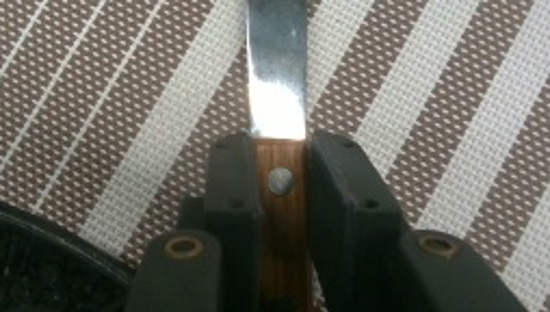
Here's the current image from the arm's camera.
Does the gap between the lens and the wooden handle at (278,211) exceed 4 cm?
Answer: Yes
Give me the range from the camera to the striped placemat at (481,68). [centimeters] Round it.
Answer: 12
which one closer to camera, point (273,250) or point (146,81)?
Answer: point (273,250)
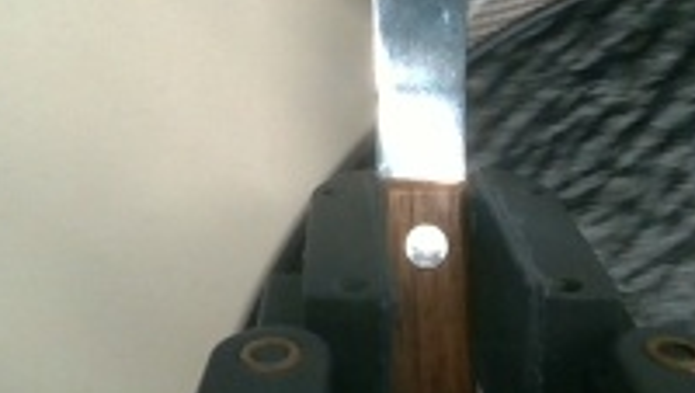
Does the gap between the lens and point (123,279) exceed 19 cm?
Answer: No
Give me the range from the camera to point (231,12). [centimeters] Round it.
Answer: 16
which one closer to camera, point (679,339) or point (404,95)?
Answer: point (679,339)
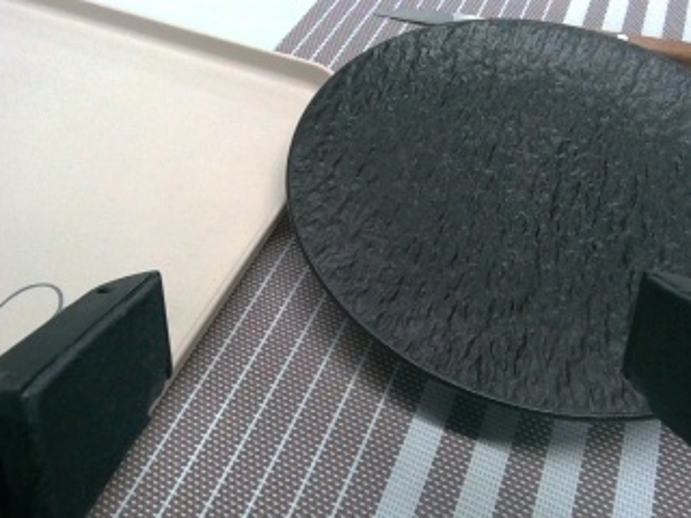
Does the gap between the lens and the plate at (543,203) exceed 40 cm?
Answer: No
Give me the range from the camera to point (35,260). [centimeters] Round it.
Answer: 20
